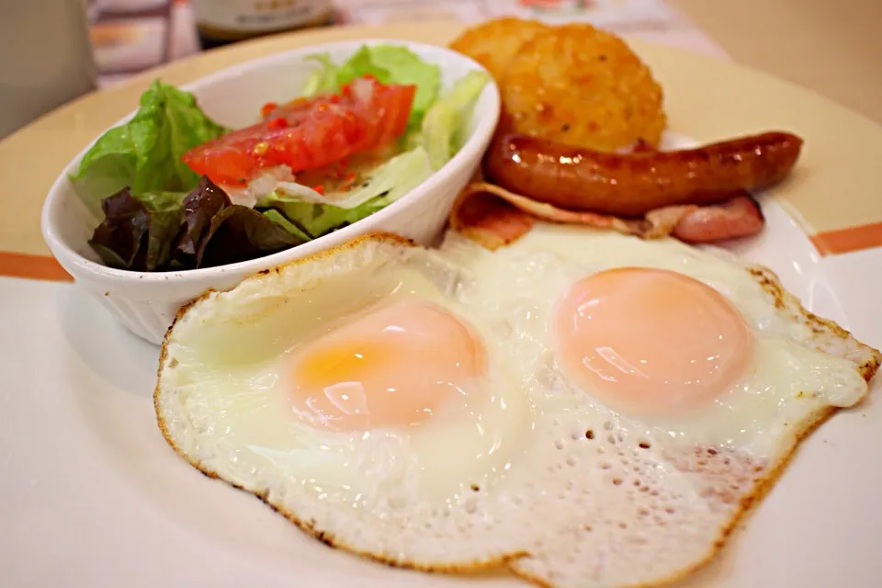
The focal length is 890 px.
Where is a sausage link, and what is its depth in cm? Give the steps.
Pixel: (638, 171)
Endpoints: (487, 174), (793, 165)
Apparent span = sqrt((793 - 487)^2 + (174 - 165)^2) = 306 px
Real span ≈ 8.7 cm
Depth = focal length * real span / apparent span = 890 * 8.7 / 306 = 25.3 cm
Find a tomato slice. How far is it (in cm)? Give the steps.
Pixel: (307, 132)
Endpoints: (189, 167), (412, 101)
Apparent span = sqrt((412 - 189)^2 + (167 - 101)^2) = 233 px
Real span ≈ 6.4 cm
Depth = focal length * real span / apparent span = 890 * 6.4 / 233 = 24.4 cm
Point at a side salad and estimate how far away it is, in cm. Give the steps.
Pixel: (268, 163)
Endpoints: (96, 214), (489, 78)
Apparent span = sqrt((489 - 96)^2 + (214 - 78)^2) = 416 px
Real span ≈ 11.3 cm
Depth = focal length * real span / apparent span = 890 * 11.3 / 416 = 24.2 cm
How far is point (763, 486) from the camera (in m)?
0.190
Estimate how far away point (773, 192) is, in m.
0.265
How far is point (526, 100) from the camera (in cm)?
27.1
